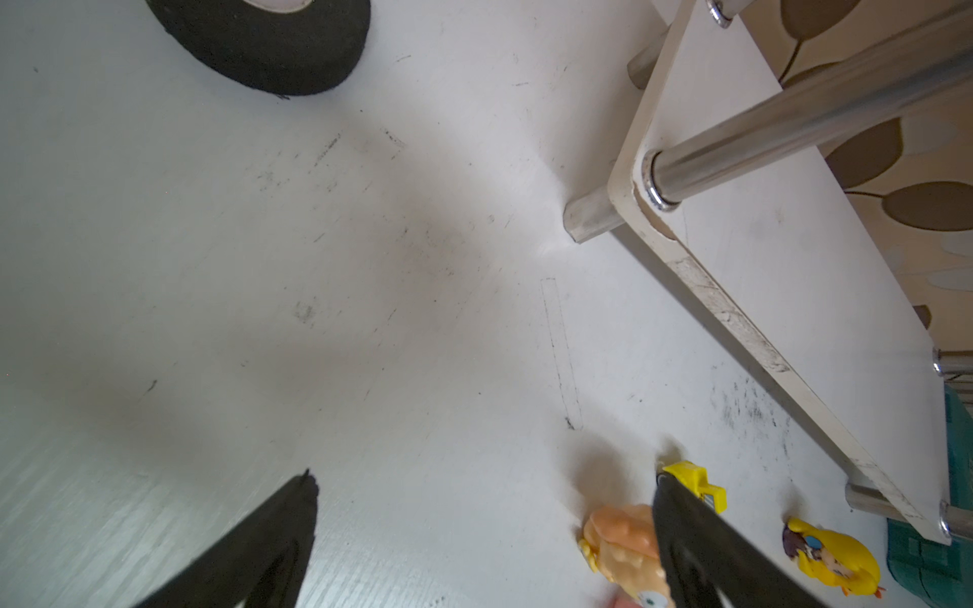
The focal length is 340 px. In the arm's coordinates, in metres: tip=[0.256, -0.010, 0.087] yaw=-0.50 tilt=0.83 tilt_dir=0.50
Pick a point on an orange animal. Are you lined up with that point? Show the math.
Orange animal: at (621, 547)
Spot straight below the gripper: (402, 446)
Gap right in the image ≈ 0.102 m
Gap up in the image ≈ -0.049 m
Image right, in the arm's axes = (cos(yaw), sin(yaw)) = (cos(-0.50), sin(-0.50)) = (0.878, -0.479)
Image up, in the arm's axes = (-sin(yaw), cos(yaw)) = (0.479, 0.878)
Move = gap right × image right + gap up × image up = 0.102 × (0.878, -0.479) + (-0.049) × (0.479, 0.878) = (0.066, -0.092) m
Goal = tip + move = (0.256, -0.010) + (0.066, -0.092) = (0.322, -0.102) m
Distance to move = √(0.066² + (-0.092)²) = 0.113 m
Lined up (within 0.02 m)? 0.113 ≥ 0.02, so no
